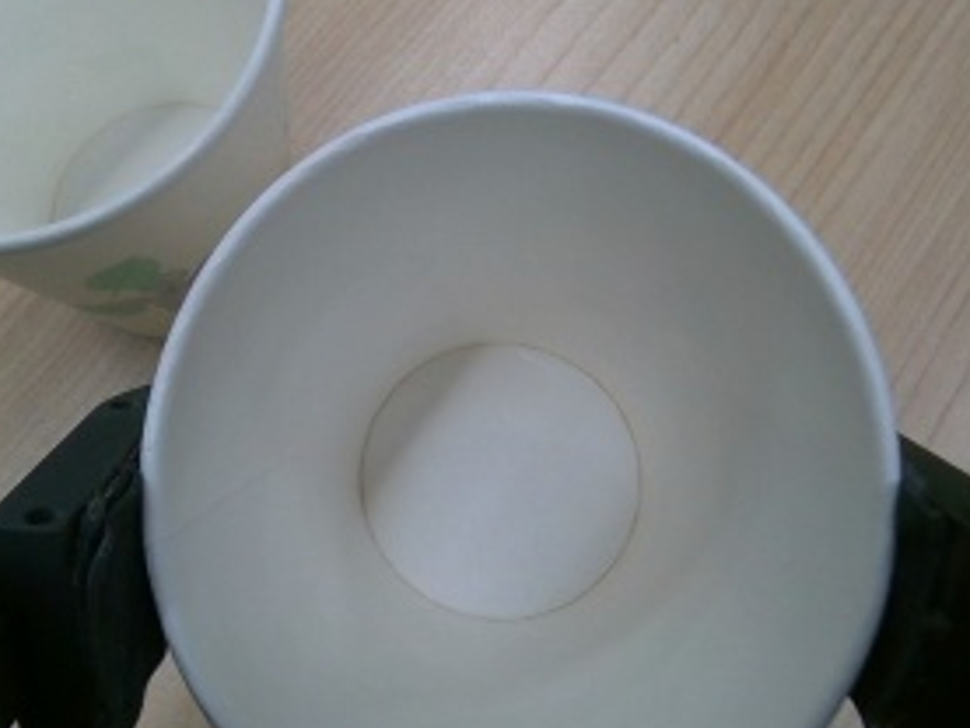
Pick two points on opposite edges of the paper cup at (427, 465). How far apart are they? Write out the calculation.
Real span ≈ 7.4 cm
Opposite edges: (145, 465), (894, 465)
Span in pixels = 894 − 145 = 749 px
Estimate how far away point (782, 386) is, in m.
0.083
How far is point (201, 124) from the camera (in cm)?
17.2
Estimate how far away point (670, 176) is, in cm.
8.0
